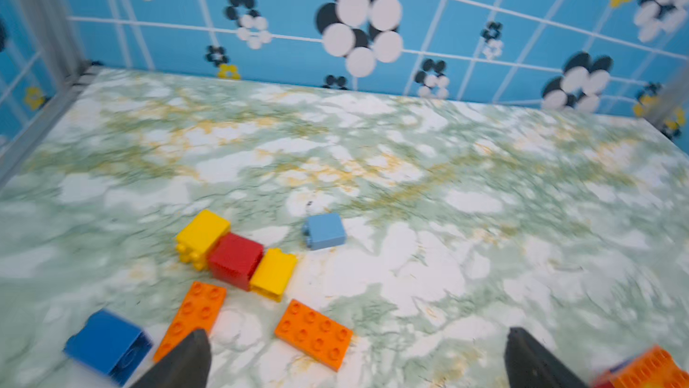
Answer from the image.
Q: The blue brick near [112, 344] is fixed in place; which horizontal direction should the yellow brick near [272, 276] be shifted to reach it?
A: Left
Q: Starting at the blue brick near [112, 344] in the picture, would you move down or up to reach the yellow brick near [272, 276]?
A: Up
